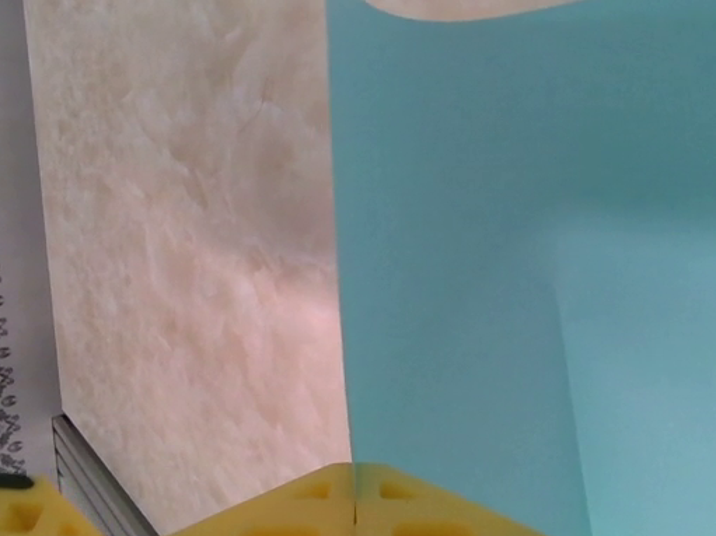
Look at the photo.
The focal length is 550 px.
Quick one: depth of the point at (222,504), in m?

about 0.34 m

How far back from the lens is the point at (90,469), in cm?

about 54 cm

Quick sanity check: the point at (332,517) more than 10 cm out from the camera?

no

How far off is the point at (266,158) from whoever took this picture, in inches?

about 10 in

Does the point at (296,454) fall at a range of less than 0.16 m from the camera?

no

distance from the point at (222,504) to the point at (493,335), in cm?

about 24 cm

